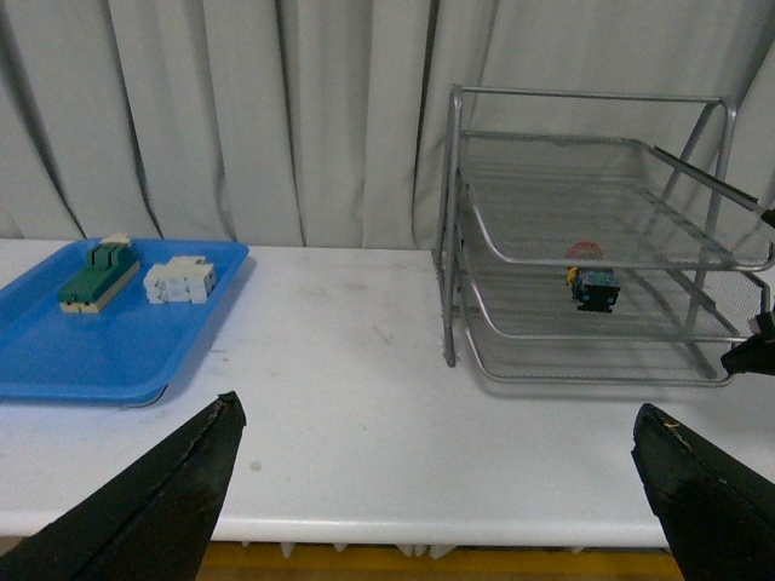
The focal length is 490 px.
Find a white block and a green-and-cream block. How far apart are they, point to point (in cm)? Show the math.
White block: at (179, 282), depth ≈ 58.4 cm
Green-and-cream block: at (101, 274), depth ≈ 61.0 cm
Gap across the image ≈ 11.3 cm
Depth gap = 61.0 - 58.4 = 2.6 cm
Distance = √(gap across the image² + depth gap²) = √(11.3² + 2.6²) = 11.6 cm
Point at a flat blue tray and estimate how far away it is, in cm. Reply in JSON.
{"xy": [110, 340], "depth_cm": 53.9}
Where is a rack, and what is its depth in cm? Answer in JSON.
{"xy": [581, 195], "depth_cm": 68.2}
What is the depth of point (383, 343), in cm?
54.8
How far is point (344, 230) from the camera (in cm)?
72.5
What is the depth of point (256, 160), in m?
0.66
